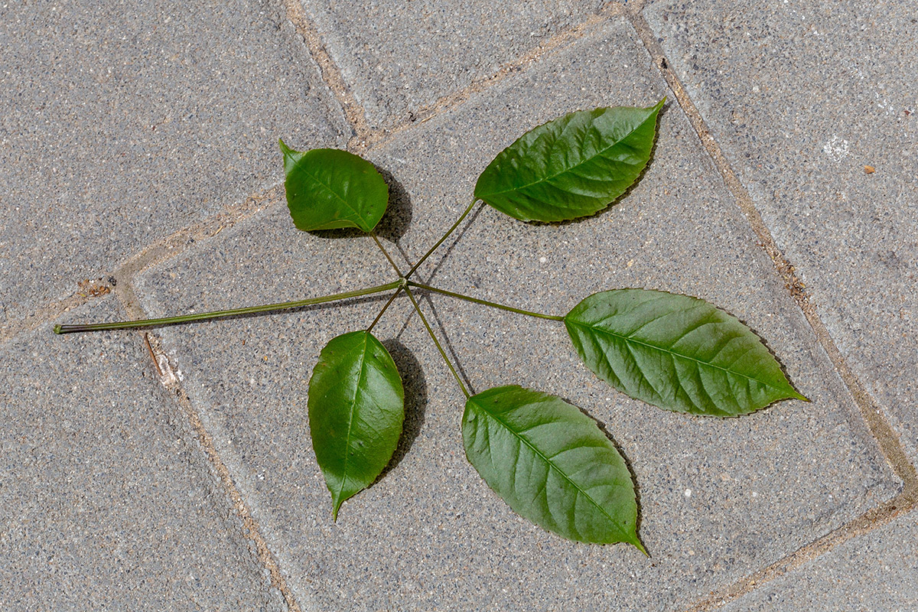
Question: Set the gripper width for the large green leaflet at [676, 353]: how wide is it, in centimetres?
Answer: My estimate is 4.0 cm.

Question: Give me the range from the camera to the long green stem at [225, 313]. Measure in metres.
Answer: Somewhere near 0.346 m.

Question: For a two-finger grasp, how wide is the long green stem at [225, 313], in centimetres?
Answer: 0.2 cm, roughly.

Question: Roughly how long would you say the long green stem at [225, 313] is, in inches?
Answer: Around 5.3 in long.

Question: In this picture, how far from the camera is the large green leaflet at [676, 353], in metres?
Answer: It's roughly 0.323 m from the lens.

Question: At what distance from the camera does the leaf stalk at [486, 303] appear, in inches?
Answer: 13.3 in or so.

